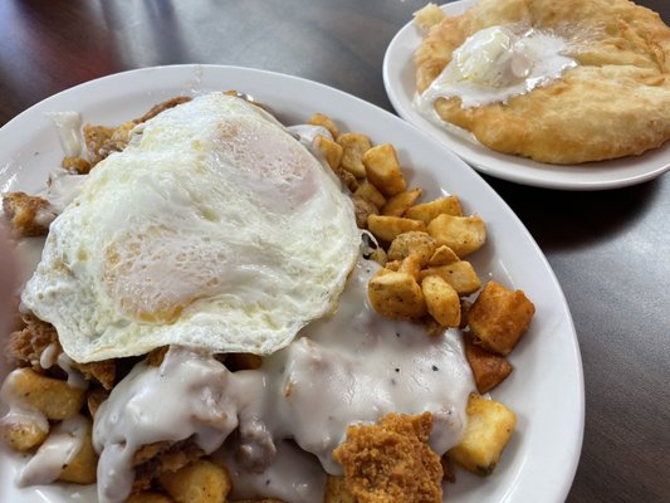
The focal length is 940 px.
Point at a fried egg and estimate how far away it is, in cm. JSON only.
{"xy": [197, 239], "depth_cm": 34.0}
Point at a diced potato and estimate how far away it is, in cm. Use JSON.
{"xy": [484, 435], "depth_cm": 32.9}
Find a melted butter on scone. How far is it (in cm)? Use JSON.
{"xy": [498, 67], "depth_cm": 44.8}
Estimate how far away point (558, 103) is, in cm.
43.2
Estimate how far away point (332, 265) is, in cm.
35.5
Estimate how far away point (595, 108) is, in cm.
42.5
